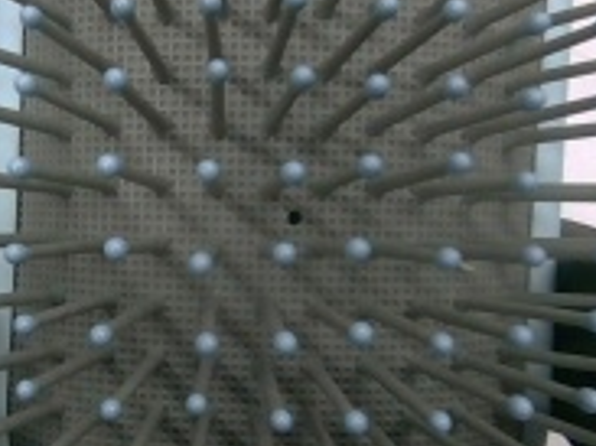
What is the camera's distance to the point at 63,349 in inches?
3.23

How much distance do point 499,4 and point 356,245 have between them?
0.032m

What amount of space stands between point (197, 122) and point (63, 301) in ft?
0.088

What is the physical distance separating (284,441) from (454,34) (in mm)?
53

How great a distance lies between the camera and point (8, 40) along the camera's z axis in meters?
0.084

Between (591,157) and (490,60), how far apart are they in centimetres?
14.6

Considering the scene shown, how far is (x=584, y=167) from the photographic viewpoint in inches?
8.68

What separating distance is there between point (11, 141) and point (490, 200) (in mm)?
59

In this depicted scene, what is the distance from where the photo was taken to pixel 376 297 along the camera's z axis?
8.8 cm

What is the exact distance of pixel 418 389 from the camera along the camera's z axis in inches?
3.52

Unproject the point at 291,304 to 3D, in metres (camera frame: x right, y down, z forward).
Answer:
(-0.001, 0.010, 0.086)

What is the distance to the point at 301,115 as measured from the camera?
0.084 meters

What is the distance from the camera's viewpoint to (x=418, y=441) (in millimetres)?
89

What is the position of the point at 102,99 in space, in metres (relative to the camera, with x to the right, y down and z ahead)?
(-0.023, -0.015, 0.082)

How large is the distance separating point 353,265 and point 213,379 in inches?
0.86

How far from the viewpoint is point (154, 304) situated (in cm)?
8.2

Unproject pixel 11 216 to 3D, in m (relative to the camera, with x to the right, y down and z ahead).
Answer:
(-0.035, -0.001, 0.082)

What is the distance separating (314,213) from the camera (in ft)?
0.282
